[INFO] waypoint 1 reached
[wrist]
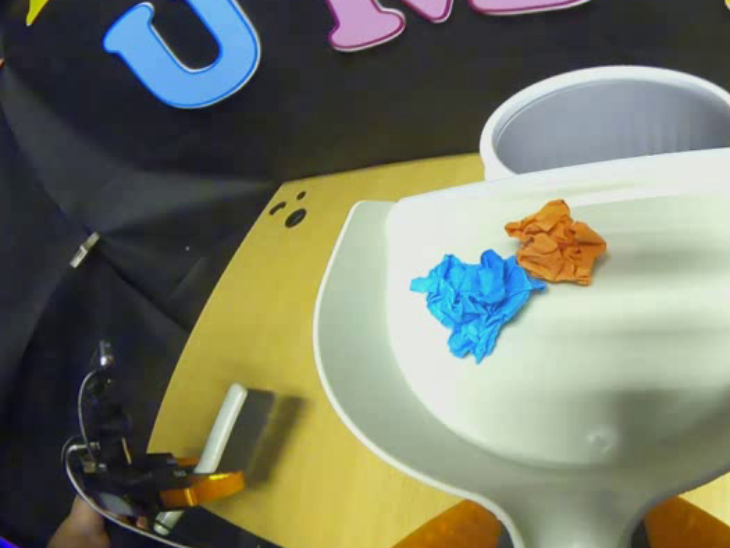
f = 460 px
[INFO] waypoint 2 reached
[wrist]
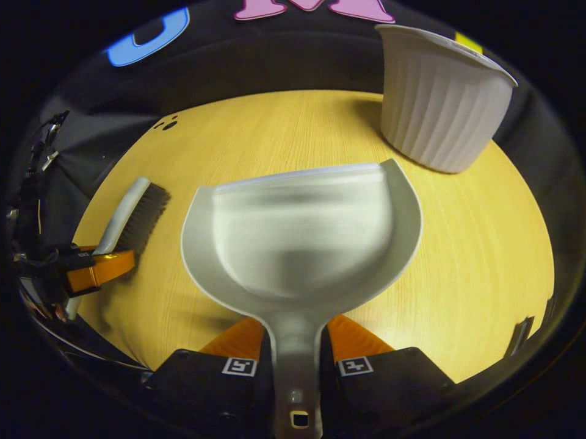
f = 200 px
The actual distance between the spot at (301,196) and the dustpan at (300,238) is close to 2 inches.
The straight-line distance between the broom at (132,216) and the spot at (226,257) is 7 inches.
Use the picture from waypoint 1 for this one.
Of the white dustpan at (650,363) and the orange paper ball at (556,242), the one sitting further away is the orange paper ball.
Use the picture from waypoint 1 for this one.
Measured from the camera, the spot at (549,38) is 17 inches away.
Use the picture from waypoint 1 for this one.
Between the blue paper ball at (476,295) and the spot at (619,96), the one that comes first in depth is the blue paper ball at (476,295).
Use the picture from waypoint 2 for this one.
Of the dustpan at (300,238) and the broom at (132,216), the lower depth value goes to the dustpan.
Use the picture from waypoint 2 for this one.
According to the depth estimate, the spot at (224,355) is 3 inches from the camera.
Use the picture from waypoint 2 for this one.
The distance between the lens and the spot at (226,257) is 7 inches.
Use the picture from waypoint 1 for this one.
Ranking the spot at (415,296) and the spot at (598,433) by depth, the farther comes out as the spot at (415,296).
